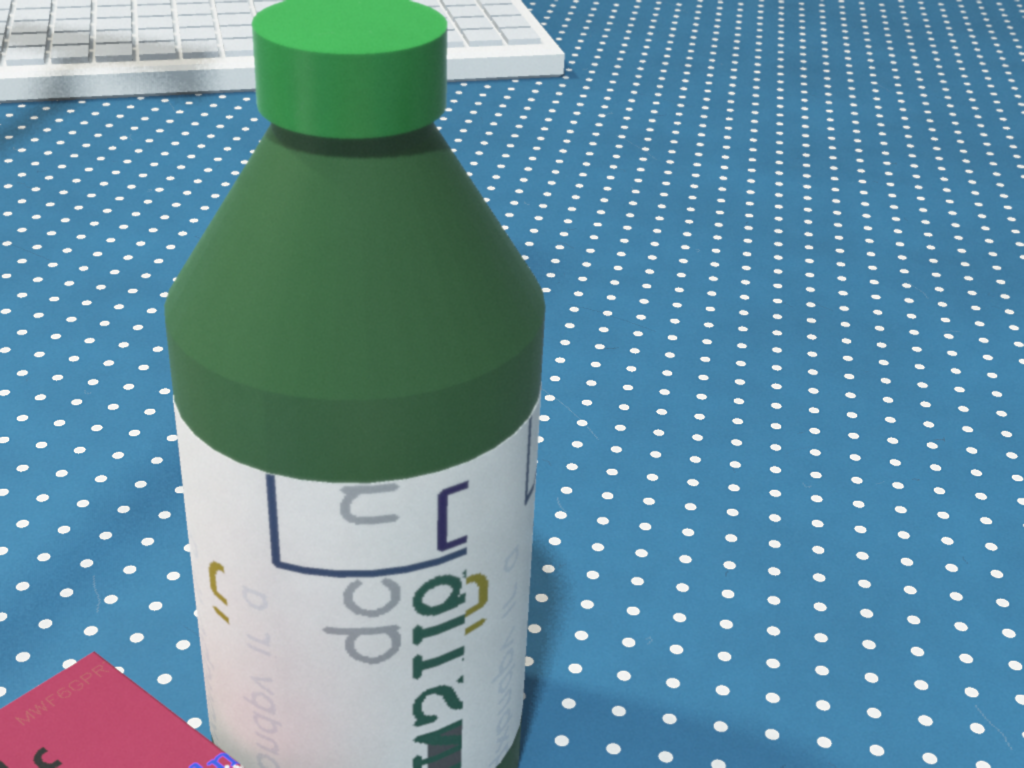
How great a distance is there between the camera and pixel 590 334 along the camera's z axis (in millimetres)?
450

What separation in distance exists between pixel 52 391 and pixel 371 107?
0.790 feet

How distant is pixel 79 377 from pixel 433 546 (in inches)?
8.82

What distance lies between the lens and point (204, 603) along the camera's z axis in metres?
0.250

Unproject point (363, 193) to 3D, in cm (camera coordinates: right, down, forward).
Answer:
(-2.3, -2.9, 20.9)

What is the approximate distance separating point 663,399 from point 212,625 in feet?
0.657

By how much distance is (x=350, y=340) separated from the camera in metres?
0.209

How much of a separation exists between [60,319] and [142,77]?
20.2 centimetres

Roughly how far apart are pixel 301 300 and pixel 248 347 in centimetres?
1.1

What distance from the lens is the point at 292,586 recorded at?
0.754 ft

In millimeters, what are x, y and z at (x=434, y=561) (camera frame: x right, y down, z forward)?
(-13, 30, 230)

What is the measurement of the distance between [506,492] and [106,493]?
17.1 centimetres

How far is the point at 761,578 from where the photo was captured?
348 mm

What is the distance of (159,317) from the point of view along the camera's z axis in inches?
17.66

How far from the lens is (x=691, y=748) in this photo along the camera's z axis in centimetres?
29.8

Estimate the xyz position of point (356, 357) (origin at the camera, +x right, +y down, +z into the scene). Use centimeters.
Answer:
(-2.4, -0.4, 20.9)

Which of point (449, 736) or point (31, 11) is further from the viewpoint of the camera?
point (31, 11)

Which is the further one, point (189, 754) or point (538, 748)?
point (538, 748)

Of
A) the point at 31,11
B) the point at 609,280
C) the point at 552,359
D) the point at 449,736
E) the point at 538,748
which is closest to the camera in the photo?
the point at 449,736

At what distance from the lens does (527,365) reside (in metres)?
0.228

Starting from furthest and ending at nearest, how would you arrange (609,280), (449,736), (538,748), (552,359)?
(609,280)
(552,359)
(538,748)
(449,736)

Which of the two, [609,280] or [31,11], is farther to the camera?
[31,11]

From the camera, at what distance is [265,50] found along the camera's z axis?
20.3cm
